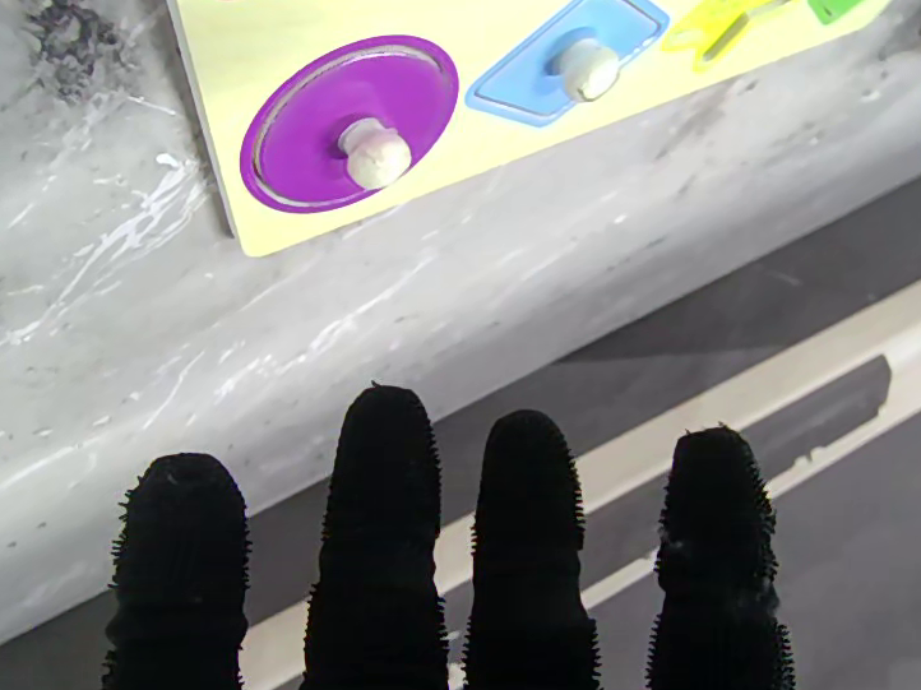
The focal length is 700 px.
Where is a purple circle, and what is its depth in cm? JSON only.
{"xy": [388, 79], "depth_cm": 13.6}
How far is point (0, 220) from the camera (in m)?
0.12
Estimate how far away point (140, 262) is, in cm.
15.6
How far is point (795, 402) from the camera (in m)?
0.58
